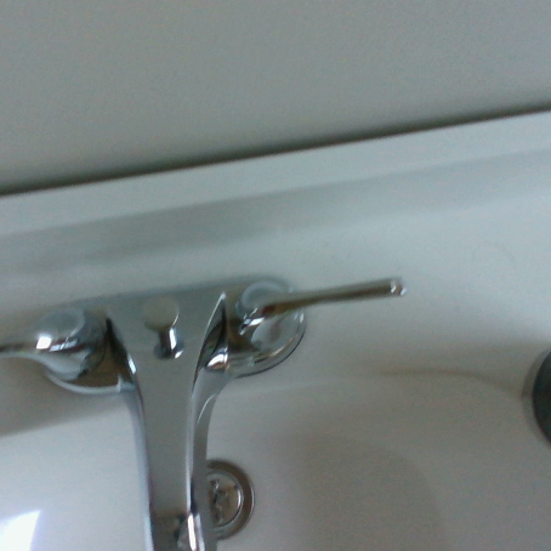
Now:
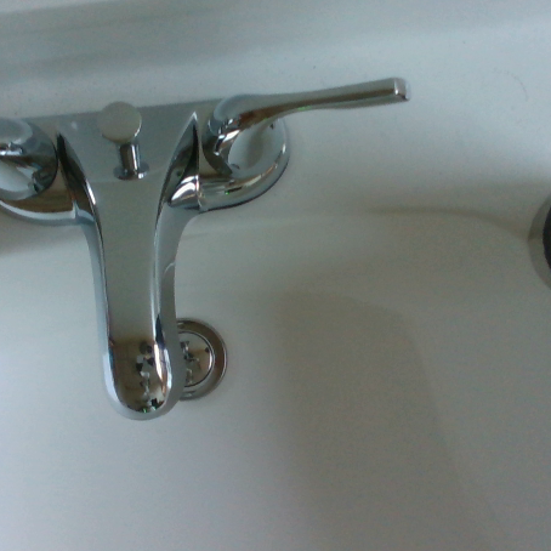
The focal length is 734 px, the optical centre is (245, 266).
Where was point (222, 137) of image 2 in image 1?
[248, 322]
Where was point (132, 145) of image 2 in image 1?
[171, 329]
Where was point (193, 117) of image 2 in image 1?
[222, 297]
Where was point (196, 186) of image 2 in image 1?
[225, 358]
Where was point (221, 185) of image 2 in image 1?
[248, 356]
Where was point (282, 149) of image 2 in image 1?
[300, 320]
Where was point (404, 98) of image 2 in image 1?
[401, 293]
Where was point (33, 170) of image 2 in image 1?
[85, 354]
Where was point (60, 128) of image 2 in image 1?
[108, 312]
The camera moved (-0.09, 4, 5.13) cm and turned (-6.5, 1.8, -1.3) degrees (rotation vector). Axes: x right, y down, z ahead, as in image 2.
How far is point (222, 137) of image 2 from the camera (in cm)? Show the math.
Same point in image 1: (248, 322)
Lens distortion: small
With the camera's turn undone = (248, 322) rotated by (6.5, -1.8, 1.3) degrees = (225, 238)
Disparity in y = 238 − 137 = 101 px
Pixels from centre = 238 − 266 = -28 px
Depth = (focal length × move down − pixels from centre × move ahead) ÷ disparity = (734 × 4 − (-28) × 5.13) ÷ 101 = (2936 − (-143.64)) ÷ 101 = 3079.64 ÷ 101 = 30.5 cm
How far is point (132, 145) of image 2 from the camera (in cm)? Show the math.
Same point in image 1: (171, 329)
Lens distortion: small
With the camera's turn undone = (171, 329) rotated by (6.5, -1.8, 1.3) degrees = (147, 244)
Disparity in y = 244 − 145 = 99 px
Pixels from centre = 244 − 266 = -22 px
Depth = (focal length × move down − pixels from centre × move ahead) ÷ disparity = (734 × 4 − (-22) × 5.13) ÷ 99 = (2936 − (-112.86)) ÷ 99 = 3048.86 ÷ 99 = 30.8 cm
